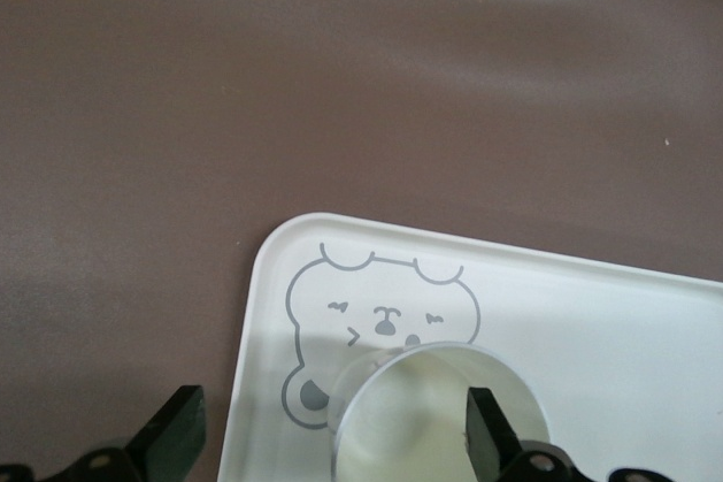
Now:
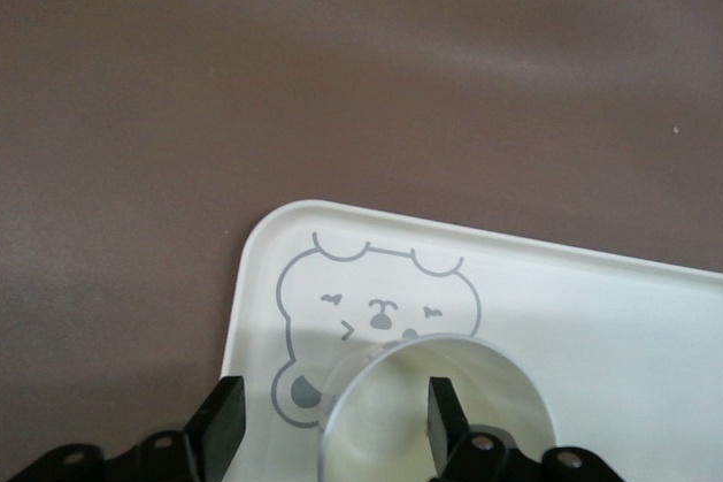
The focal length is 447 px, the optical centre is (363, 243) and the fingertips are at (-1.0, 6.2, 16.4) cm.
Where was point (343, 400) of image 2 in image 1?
[353, 404]
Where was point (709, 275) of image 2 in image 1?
[701, 282]
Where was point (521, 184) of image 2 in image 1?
[519, 196]
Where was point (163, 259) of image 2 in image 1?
[179, 269]
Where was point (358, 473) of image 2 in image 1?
[363, 472]
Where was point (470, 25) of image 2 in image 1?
[469, 44]
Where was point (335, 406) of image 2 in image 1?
[345, 410]
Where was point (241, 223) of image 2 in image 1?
[253, 235]
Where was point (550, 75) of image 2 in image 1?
[545, 91]
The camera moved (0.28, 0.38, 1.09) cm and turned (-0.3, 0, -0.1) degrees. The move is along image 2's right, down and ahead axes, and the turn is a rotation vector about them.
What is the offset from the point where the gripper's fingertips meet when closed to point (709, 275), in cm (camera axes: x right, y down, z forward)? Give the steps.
Same point in image 1: (701, 282)
Lens distortion: small
Corrected for the turn = (701, 282) rotated by (0.3, 0, 0.1) degrees = (701, 280)
Parallax in x = 701 - 709 = -8 px, too small to triangulate
Estimated depth ~ 25.2 cm
Right of the camera ~ 19.8 cm
Down from the camera ~ 1.9 cm
Offset = (right, down, depth) - fingertips = (19.8, 1.9, 25.2) - (-1.0, 6.2, 16.4) = (20.8, -4.3, 8.8) cm
Between the fingers? no
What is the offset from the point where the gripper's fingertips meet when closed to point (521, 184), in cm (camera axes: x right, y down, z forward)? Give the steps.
Same point in image 1: (519, 196)
Lens distortion: small, but there's too little parallax to triangulate reliably
Estimated depth ~ 24.6 cm
Right of the camera = (x - centre x) * depth / focal length = (521 - 363) * 24.6 / 447 = 8.7 cm
Down from the camera = (y - centre y) * depth / focal length = (184 - 243) * 24.6 / 447 = -3.2 cm
Offset = (right, down, depth) - fingertips = (8.7, -3.2, 24.6) - (-1.0, 6.2, 16.4) = (9.7, -9.4, 8.2) cm
Between the fingers? no
